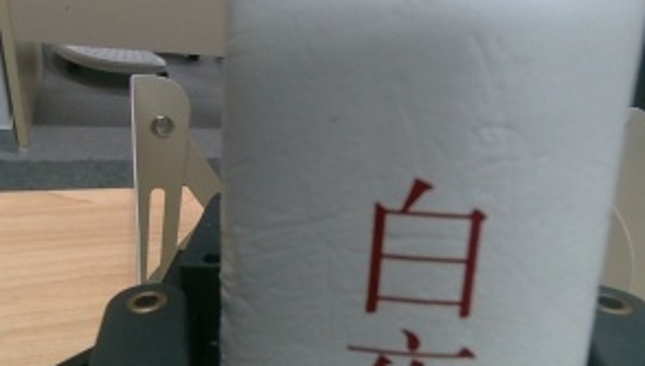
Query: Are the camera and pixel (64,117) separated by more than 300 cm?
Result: No
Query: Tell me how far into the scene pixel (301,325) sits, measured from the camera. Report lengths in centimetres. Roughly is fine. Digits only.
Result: 6
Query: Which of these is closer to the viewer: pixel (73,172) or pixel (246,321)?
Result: pixel (246,321)
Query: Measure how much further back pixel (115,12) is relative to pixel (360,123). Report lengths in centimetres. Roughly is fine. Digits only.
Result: 111
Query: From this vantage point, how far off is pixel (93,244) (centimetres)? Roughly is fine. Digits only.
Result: 33
